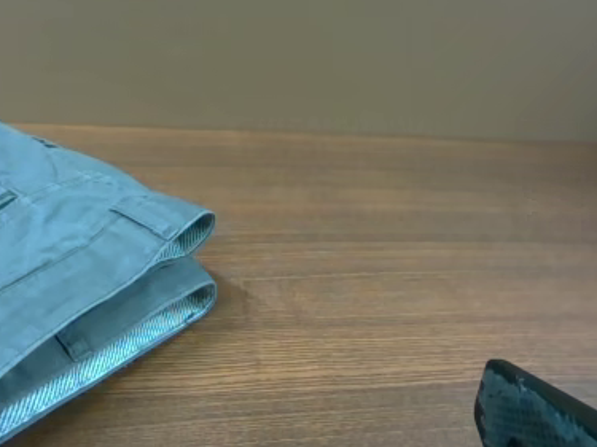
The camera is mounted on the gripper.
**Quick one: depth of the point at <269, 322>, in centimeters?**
approx. 36.5 cm

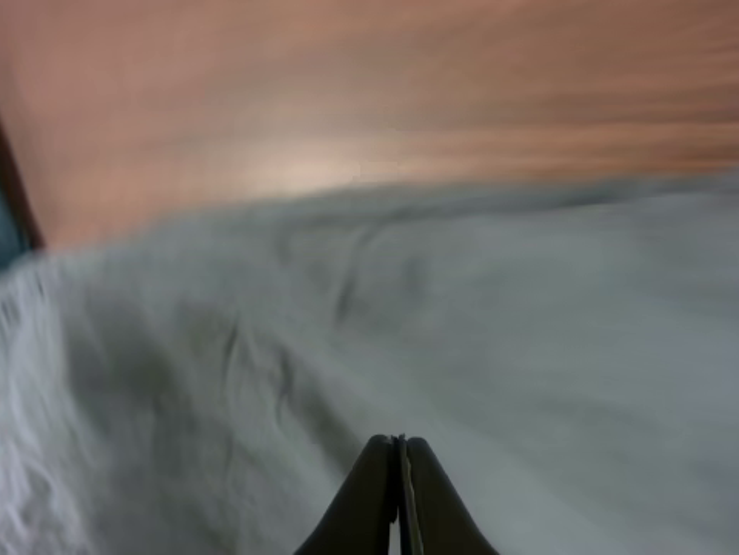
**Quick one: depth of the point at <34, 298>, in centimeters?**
approx. 38.8 cm

